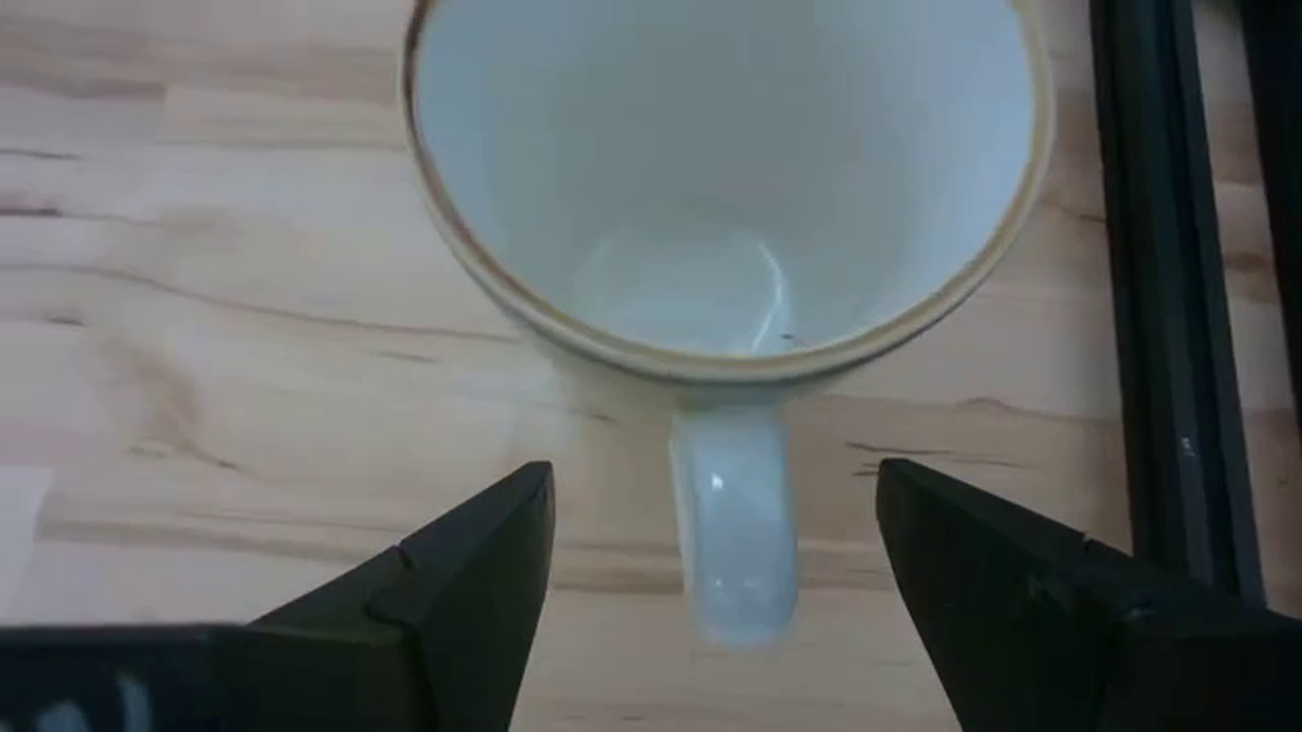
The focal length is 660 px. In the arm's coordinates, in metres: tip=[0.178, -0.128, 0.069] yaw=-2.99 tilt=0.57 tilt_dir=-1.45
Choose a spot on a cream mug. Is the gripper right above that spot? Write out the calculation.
Cream mug: pixel (698, 234)
Where the gripper would land: (716, 481)
Offset right in the image ≈ 0.005 m, ignoring height (the point only appears left of the landing spot because of the viewpoint)
Offset up in the image ≈ 0.081 m
Image right, in the arm's axes = (cos(yaw), sin(yaw)) = (cos(-2.99), sin(-2.99)) = (-0.989, -0.151)
Image up, in the arm's axes = (-sin(yaw), cos(yaw)) = (0.151, -0.989)
Move = offset right × image right + offset up × image up = 0.005 × (-0.989, -0.151) + 0.081 × (0.151, -0.989) = (0.007, -0.081) m
New position = tip + move = (0.178, -0.128) + (0.007, -0.081) = (0.185, -0.209) m
Distance to move = √(0.007² + (-0.081)²) = 0.081 m
Lined up (within 0.02 m)? 0.081 ≥ 0.02, so no
